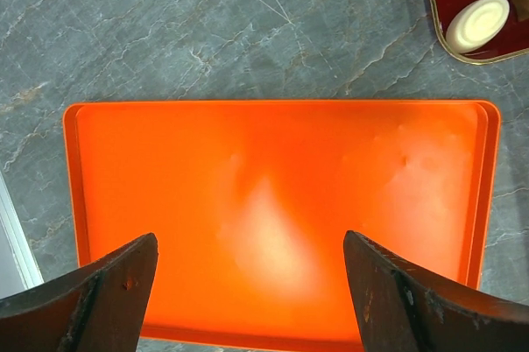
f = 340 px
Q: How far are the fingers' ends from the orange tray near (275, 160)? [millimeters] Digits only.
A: 128
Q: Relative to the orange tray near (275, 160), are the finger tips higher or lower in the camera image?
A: lower
